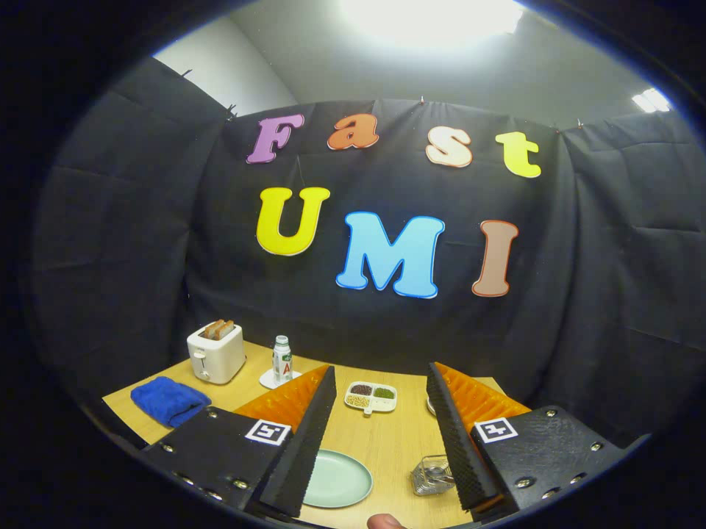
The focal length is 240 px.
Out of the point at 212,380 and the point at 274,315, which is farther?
the point at 274,315

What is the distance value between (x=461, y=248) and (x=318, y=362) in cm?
74.5

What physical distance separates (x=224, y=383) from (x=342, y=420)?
1.257 ft

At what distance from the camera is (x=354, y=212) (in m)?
0.870

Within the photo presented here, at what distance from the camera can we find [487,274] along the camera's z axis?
770mm

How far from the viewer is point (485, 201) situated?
76.6 cm

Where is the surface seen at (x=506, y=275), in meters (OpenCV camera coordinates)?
(0.557, 0.043, 0.754)

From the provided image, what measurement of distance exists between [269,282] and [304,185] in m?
0.469

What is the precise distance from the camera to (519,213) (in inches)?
29.01

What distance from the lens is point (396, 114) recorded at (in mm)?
828

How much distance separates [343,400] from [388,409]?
0.144m

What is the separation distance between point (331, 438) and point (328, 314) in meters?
0.531

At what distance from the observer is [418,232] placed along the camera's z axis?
82.2 cm

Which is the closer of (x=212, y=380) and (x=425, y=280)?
(x=212, y=380)

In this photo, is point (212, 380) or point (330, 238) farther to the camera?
point (330, 238)

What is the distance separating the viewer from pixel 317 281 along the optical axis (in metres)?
0.901

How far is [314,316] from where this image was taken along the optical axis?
2.970ft

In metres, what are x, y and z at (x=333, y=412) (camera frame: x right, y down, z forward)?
(-0.067, 0.477, 0.559)

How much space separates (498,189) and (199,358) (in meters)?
1.210

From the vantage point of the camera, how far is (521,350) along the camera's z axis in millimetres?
733

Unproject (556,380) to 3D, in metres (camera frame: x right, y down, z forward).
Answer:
(0.850, 0.566, 0.625)
